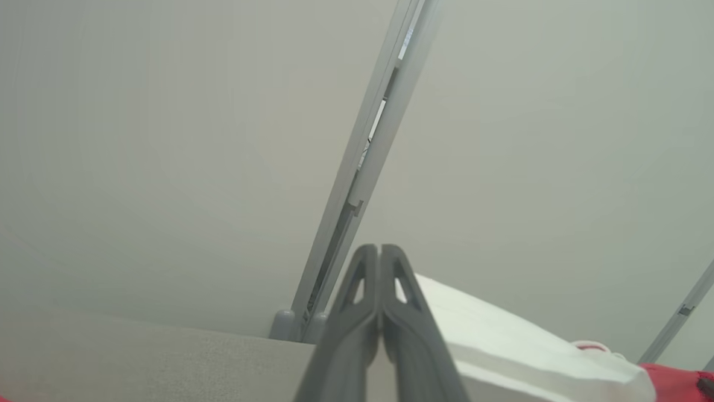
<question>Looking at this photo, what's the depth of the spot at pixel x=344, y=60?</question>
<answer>roughly 59.9 cm</answer>
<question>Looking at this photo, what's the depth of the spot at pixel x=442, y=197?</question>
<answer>roughly 71.1 cm</answer>
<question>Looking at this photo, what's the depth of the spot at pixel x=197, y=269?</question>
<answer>roughly 66.9 cm</answer>
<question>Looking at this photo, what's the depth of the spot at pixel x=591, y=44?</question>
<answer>roughly 65.7 cm</answer>
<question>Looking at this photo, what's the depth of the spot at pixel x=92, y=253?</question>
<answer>roughly 62.5 cm</answer>
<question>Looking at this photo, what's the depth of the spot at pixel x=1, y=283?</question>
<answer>roughly 61.3 cm</answer>
